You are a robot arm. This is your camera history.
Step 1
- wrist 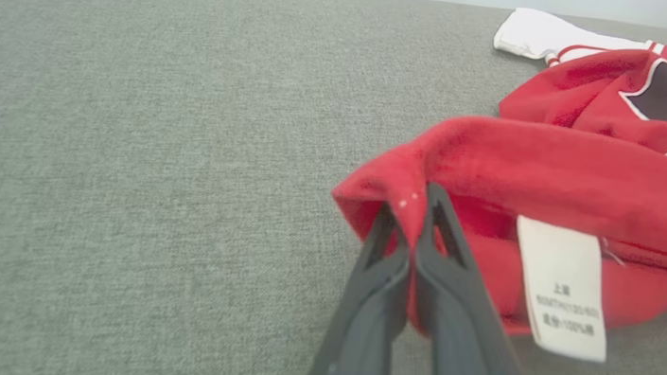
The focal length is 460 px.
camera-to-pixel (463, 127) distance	12.3 cm
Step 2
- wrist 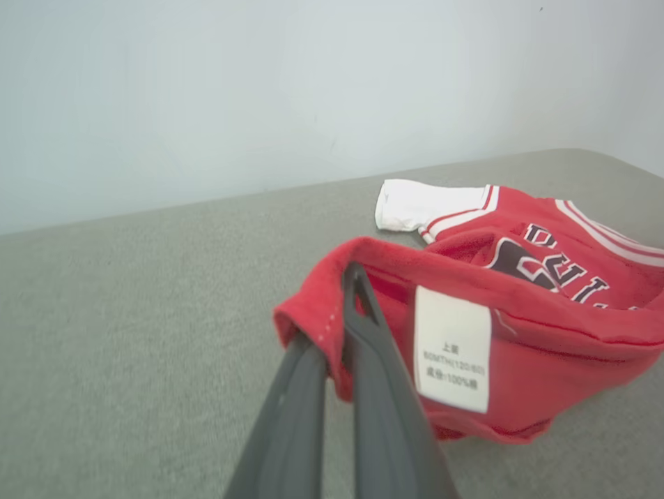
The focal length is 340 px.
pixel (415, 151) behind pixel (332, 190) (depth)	23.6 cm
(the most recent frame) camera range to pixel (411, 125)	60.0 cm
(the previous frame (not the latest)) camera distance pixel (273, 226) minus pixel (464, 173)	6.0 cm
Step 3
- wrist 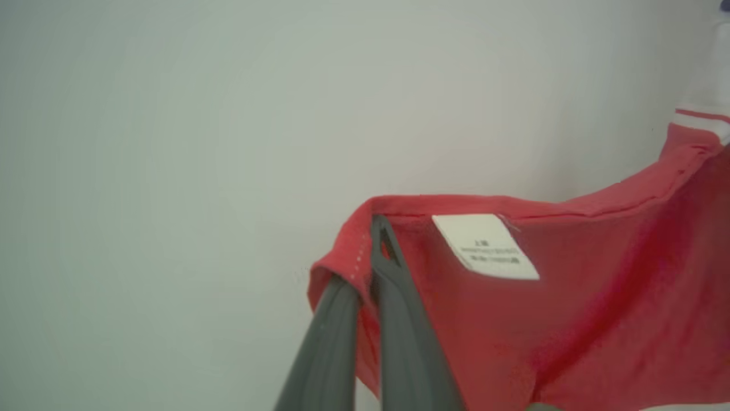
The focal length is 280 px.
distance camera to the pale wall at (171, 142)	26.7 cm
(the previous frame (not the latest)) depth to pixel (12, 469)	14.6 cm
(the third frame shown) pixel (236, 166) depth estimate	29.4 cm
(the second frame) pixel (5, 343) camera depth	20.3 cm
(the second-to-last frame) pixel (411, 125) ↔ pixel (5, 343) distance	59.8 cm
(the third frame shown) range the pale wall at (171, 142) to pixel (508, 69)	45.5 cm
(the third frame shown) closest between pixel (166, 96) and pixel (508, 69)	pixel (166, 96)
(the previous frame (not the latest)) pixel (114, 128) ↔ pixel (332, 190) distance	29.8 cm
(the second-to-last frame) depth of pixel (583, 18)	62.0 cm
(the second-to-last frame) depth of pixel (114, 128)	43.6 cm
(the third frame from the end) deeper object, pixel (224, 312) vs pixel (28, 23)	pixel (28, 23)
